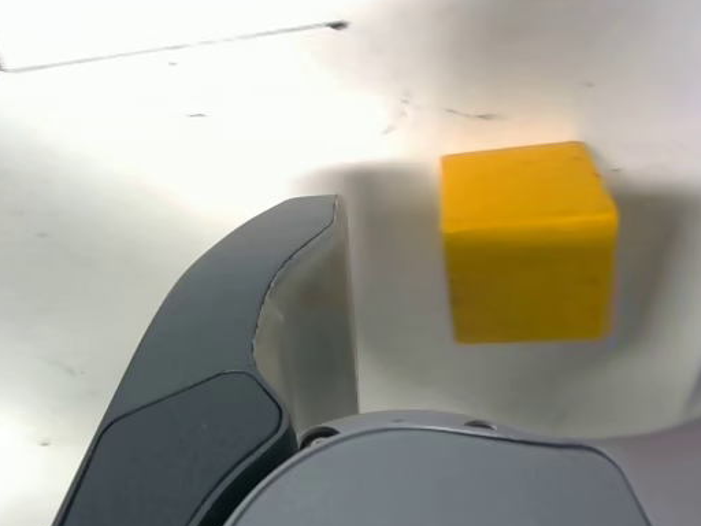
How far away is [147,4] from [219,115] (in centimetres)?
3.6

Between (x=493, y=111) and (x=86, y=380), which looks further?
(x=86, y=380)

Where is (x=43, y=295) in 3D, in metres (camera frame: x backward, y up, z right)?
(-0.222, -0.014, -0.130)

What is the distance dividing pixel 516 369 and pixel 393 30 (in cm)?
13.5

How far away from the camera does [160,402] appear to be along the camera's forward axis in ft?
0.239

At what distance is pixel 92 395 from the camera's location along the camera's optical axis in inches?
10.26

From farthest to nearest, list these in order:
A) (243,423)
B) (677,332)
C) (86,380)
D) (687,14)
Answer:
(86,380) → (677,332) → (687,14) → (243,423)

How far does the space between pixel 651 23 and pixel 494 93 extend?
0.131 ft

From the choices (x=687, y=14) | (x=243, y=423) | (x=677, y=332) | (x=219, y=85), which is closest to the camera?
(x=243, y=423)

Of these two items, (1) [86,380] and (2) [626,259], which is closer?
(2) [626,259]

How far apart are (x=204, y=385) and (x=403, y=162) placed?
10.7 centimetres

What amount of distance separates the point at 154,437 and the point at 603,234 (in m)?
0.097

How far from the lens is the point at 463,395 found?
0.223m

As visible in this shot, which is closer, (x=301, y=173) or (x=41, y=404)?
(x=301, y=173)

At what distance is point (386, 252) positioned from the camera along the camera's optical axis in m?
0.184

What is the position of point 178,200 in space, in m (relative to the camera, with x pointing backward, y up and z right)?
(-0.182, 0.022, -0.059)

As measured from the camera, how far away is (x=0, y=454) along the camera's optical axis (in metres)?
0.311

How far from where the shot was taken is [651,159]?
0.152 metres

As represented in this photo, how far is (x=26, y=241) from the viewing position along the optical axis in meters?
0.204

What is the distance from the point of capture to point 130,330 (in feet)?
0.745

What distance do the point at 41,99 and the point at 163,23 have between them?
0.171 ft

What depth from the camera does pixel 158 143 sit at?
0.170 meters

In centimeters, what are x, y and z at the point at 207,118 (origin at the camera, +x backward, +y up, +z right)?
(-16.3, 4.5, -4.4)
